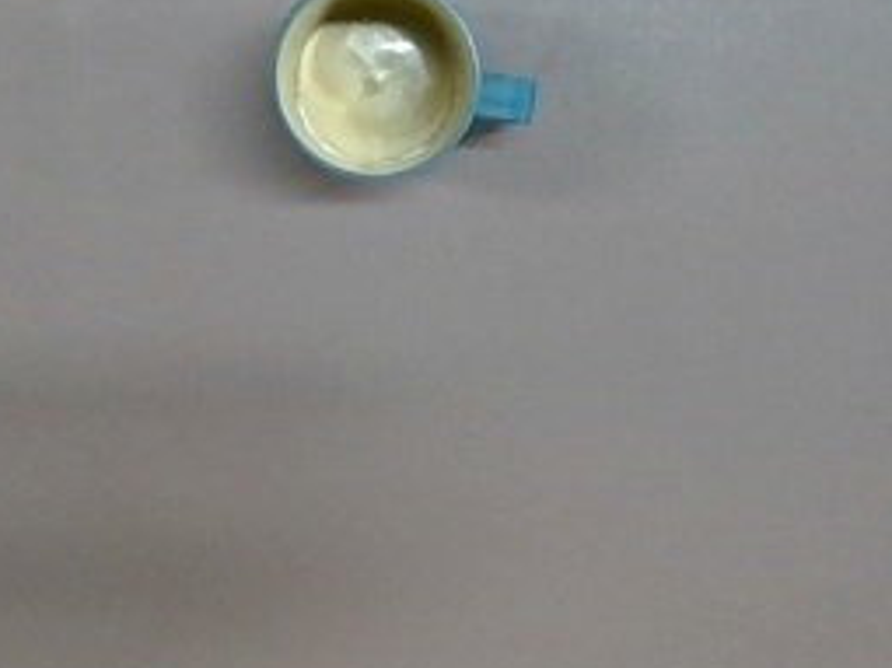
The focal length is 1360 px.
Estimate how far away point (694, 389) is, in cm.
64.6
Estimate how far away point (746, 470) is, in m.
0.65
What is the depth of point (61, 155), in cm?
63.3
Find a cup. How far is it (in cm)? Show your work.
Location: (383, 75)
Edge pixels: (280, 114), (469, 32)
Apparent size = √((469 − 280)² + (114 − 32)²) = 206 px
Actual size ≈ 8.8 cm
Depth = focal length × actual size / apparent size = 1360 × 8.8 / 206 = 58.1 cm
